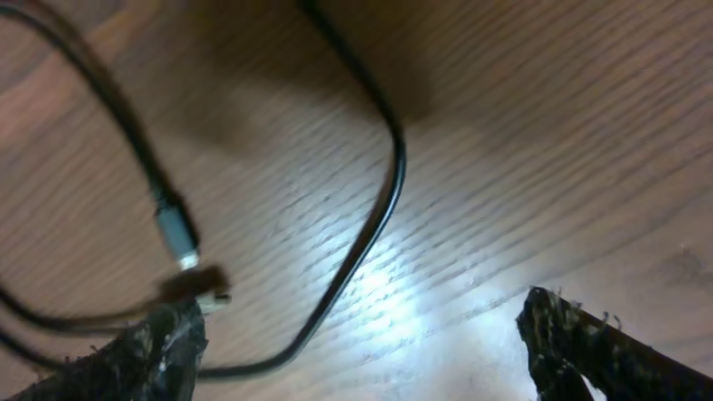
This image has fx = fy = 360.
Input: distance from camera to the spot at pixel 156,150, in meters?
Output: ~0.140 m.
Input: In this picture, how far from the camera is the spot at pixel 603,101, in meters?
Output: ~0.129 m.
Input: What's the camera depth reading for the spot at pixel 547,169, in meters?
Output: ~0.138 m.
Input: depth from camera for the spot at pixel 302,153
[meters]
Output: ~0.139 m.
Input: So how far away from us is the spot at pixel 178,250 in this picture, in meters?
Output: ~0.149 m.
